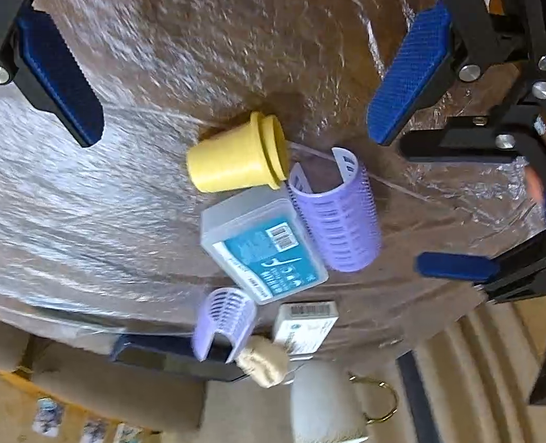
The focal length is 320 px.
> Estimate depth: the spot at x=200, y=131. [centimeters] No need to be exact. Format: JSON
{"estimate_cm": 15}
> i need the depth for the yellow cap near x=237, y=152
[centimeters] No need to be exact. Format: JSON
{"estimate_cm": 14}
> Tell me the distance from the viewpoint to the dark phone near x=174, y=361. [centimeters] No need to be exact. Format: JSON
{"estimate_cm": 29}
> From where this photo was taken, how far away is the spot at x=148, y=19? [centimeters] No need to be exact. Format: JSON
{"estimate_cm": 11}
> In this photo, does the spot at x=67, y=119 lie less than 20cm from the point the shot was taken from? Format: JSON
{"estimate": true}
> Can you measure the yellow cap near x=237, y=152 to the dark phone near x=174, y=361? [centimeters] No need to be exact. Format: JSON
{"estimate_cm": 25}
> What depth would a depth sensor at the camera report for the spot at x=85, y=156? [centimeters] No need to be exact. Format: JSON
{"estimate_cm": 15}
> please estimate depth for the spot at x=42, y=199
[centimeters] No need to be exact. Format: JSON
{"estimate_cm": 16}
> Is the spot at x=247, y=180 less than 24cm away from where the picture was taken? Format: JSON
{"estimate": true}
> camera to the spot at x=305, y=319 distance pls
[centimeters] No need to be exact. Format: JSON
{"estimate_cm": 27}
